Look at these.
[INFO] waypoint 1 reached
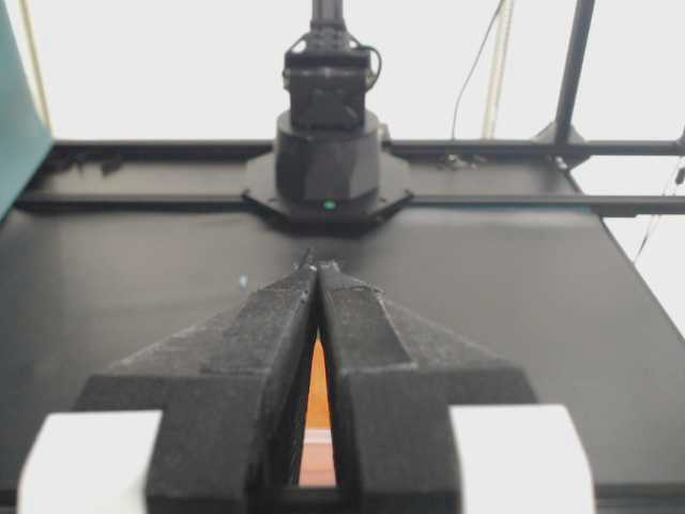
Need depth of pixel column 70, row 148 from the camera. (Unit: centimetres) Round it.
83
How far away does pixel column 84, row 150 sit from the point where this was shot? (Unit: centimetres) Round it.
83
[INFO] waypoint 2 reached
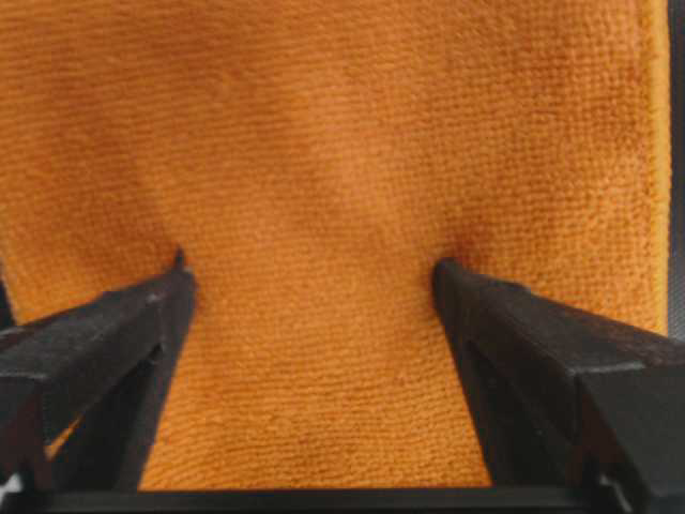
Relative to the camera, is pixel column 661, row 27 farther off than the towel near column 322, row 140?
Nope
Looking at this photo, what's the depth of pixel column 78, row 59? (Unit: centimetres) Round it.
15
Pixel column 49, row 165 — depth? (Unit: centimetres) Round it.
16
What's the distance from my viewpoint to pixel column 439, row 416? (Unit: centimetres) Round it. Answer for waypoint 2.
16
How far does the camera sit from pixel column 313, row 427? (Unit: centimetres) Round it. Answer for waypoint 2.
16
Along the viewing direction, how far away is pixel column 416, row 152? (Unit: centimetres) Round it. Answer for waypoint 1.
83
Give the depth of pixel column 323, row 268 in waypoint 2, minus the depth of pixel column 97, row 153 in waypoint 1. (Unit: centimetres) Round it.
-67
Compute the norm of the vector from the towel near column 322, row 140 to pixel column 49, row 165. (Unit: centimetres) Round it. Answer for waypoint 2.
6
